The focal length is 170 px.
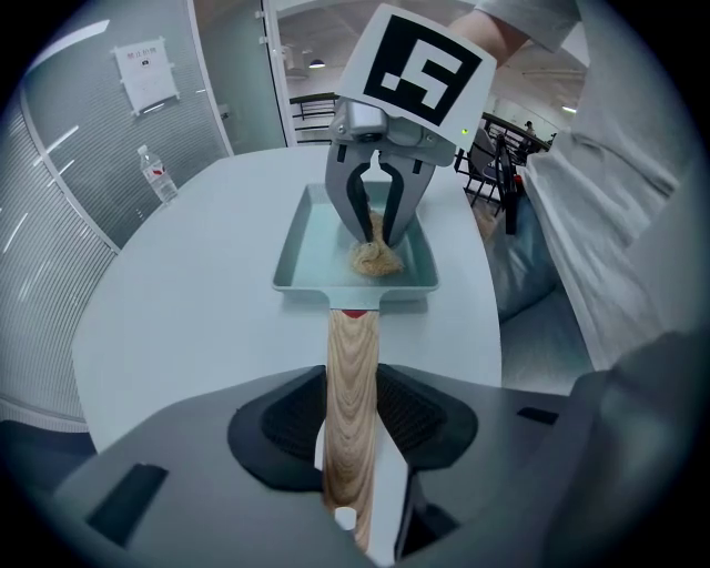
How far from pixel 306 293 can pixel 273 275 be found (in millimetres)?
37

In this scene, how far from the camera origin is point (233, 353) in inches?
5.77

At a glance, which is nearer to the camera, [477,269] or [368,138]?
[368,138]

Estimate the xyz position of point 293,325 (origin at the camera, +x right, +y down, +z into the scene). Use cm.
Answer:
(-5.9, 4.2, 16.4)

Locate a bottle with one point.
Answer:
[164, 179]

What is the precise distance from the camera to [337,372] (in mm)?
101

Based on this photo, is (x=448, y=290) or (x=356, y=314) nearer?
(x=356, y=314)

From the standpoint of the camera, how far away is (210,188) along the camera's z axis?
358 mm

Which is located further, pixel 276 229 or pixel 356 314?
pixel 276 229

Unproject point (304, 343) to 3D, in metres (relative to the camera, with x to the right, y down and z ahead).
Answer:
(-0.045, 0.057, 0.154)

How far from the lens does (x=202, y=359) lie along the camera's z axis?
14.0 cm

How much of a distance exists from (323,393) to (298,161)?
51.0cm

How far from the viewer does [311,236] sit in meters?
0.22

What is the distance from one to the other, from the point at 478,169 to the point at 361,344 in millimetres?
1781

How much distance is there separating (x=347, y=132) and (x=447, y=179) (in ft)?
1.16

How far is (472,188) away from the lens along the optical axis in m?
1.42

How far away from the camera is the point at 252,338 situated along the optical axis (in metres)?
0.16

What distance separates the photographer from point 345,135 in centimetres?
10.0
